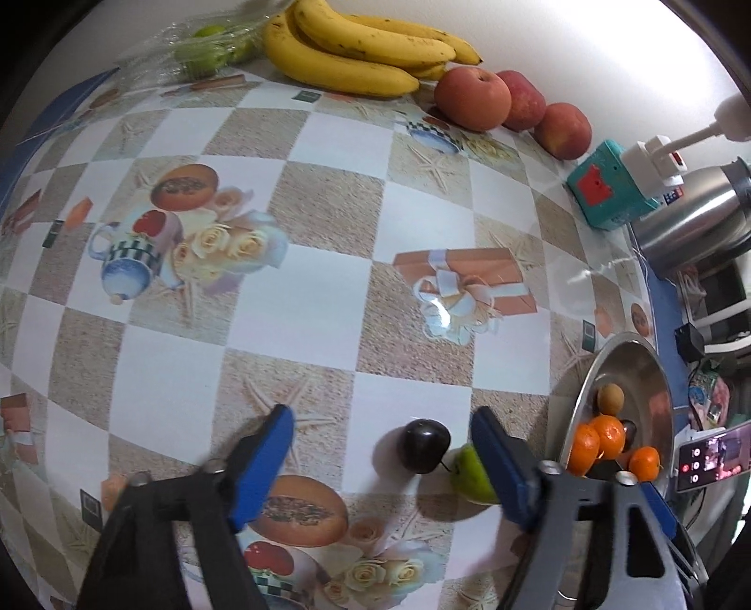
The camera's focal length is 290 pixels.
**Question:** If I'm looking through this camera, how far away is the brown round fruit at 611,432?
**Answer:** I'd estimate 0.145 metres.

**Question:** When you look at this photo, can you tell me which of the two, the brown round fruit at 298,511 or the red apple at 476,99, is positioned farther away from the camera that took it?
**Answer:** Probably the red apple.

